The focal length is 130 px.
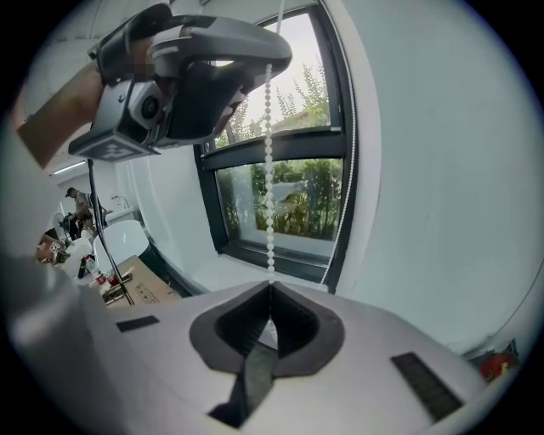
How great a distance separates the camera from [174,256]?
67.9 cm

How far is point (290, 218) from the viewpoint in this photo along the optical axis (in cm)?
72.9

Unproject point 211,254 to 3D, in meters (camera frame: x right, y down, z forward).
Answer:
(-0.446, 0.255, 0.837)

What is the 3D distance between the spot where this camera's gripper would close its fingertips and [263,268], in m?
0.668

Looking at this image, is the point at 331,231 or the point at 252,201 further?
the point at 252,201

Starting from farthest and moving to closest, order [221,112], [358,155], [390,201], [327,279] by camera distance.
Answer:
[327,279]
[358,155]
[390,201]
[221,112]

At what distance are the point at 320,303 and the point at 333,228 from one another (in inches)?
24.35

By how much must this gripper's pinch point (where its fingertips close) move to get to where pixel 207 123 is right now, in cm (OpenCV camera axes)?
(-4.8, -13.2, -2.2)

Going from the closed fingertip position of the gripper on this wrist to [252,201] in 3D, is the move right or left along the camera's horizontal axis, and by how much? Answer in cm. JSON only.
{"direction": "left", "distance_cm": 13.6}

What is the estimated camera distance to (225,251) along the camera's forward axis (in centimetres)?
87.7

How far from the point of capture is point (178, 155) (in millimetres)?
542

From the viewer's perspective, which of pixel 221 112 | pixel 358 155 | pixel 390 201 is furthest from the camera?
pixel 358 155

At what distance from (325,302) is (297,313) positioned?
0.065 ft

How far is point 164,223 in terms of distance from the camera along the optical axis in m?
0.564

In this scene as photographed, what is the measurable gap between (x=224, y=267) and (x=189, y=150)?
28.98 inches

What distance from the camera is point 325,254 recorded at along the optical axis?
0.706 meters

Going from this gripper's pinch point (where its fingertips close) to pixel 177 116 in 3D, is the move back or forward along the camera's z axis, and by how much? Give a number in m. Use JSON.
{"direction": "back", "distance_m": 0.036}

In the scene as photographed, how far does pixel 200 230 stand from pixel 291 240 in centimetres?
58.1

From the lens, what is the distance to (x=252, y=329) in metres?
0.077

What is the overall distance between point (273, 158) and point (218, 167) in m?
0.327

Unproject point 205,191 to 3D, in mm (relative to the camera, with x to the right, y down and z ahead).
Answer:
(-426, -166, 727)

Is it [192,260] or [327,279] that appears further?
[192,260]

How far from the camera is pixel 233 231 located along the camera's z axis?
3.135 ft

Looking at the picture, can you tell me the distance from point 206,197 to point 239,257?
0.444m

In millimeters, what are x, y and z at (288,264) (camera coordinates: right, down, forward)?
(81, 261, 697)

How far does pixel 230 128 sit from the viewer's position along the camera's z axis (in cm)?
73.2

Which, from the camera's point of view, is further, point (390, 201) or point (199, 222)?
point (199, 222)
